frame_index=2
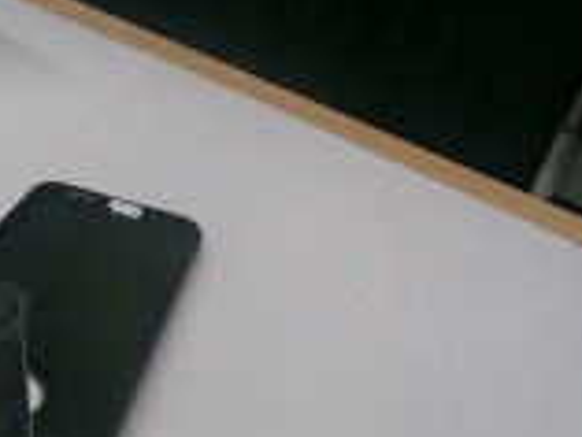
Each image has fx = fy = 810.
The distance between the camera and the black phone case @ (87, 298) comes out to 11.7 inches.
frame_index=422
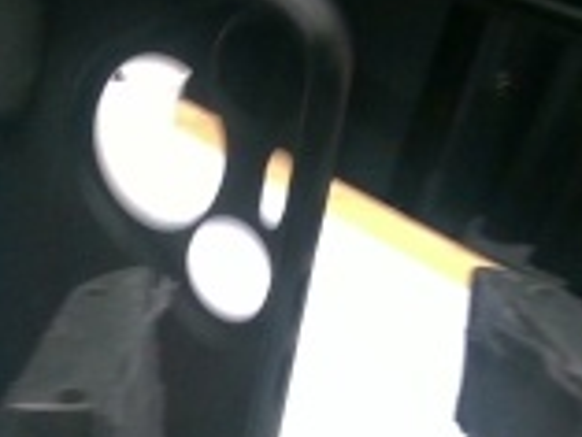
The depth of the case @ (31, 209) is 5.9 inches.
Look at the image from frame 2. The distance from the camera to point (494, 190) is 21.6 inches.
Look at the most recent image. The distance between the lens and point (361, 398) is 14.5 inches.
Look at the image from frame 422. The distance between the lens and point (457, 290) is 19.3 inches.
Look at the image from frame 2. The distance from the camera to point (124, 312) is 11.6 inches.
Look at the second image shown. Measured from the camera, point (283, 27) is 4.7 inches away.
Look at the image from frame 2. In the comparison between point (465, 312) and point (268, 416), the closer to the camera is point (268, 416).
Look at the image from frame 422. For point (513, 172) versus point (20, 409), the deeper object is point (513, 172).
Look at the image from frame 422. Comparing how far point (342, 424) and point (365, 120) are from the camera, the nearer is point (342, 424).
